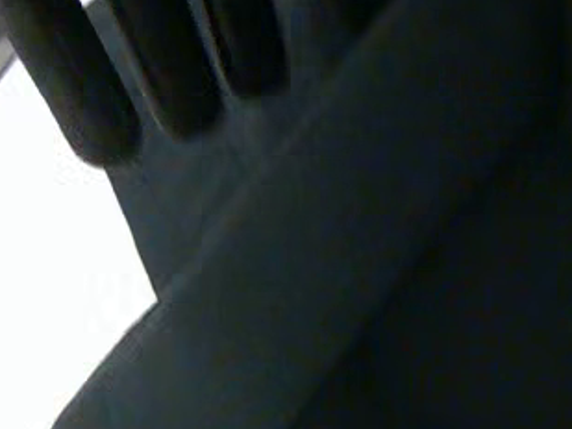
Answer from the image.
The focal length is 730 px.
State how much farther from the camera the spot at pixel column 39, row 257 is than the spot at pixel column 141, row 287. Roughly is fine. Around 4 cm, I think.
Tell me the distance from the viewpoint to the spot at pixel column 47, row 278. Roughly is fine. 27 cm.
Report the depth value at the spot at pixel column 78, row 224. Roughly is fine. About 27 cm.
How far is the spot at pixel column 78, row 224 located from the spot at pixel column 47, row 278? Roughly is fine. Somewhere around 2 cm.
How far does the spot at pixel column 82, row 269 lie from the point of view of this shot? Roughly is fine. I'd estimate 26 cm.
